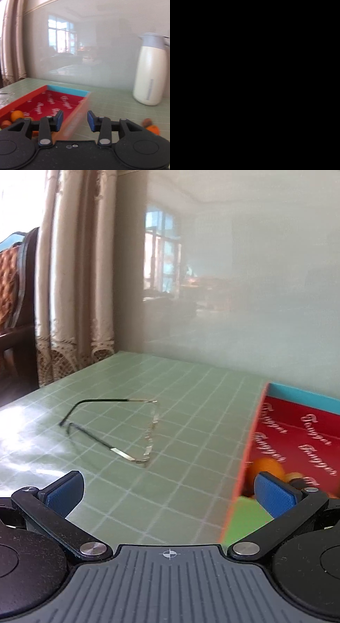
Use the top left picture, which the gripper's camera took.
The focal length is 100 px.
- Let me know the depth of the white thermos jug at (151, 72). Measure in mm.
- Around 292 mm.
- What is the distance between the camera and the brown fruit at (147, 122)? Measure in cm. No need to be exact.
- Around 20 cm.
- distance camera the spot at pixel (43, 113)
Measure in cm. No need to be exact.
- Around 28 cm.
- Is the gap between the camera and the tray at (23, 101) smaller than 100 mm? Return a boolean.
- False
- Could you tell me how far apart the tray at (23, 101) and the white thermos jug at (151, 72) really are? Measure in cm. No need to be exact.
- Around 42 cm.
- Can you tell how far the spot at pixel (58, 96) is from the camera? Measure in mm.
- Around 345 mm.
